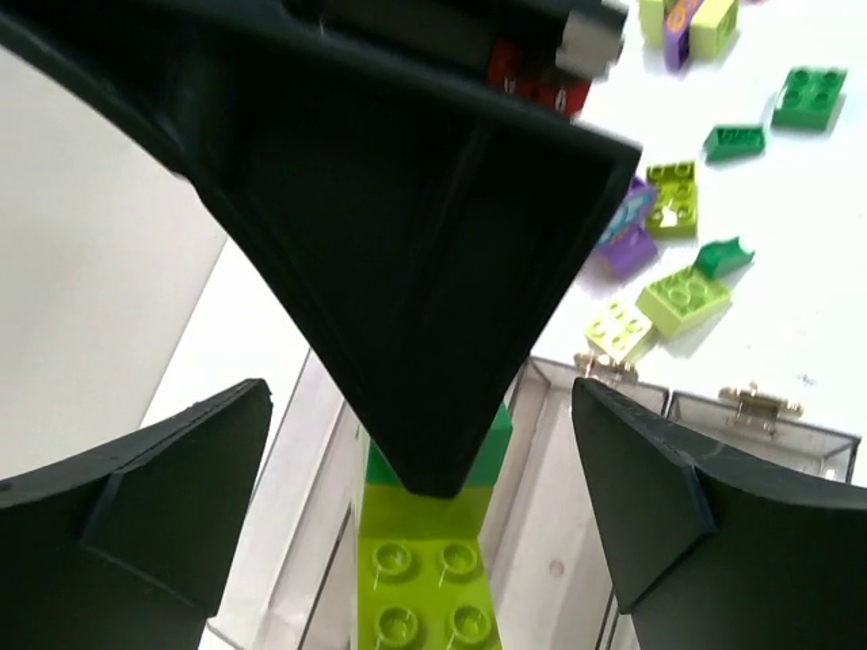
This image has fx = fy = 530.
By how much, and which way, is the yellow-green square lego at pixel column 684, row 298 off to the side of the gripper? 15.7 cm right or so.
How much does the wrist need to advance for the fingertips to be even with the yellow-green square lego at pixel column 684, row 298? The yellow-green square lego at pixel column 684, row 298: 13.7 cm.
In 3D, how far are the fingertips from the joined lime brick at pixel column 423, row 589? Roughly 5.2 cm.
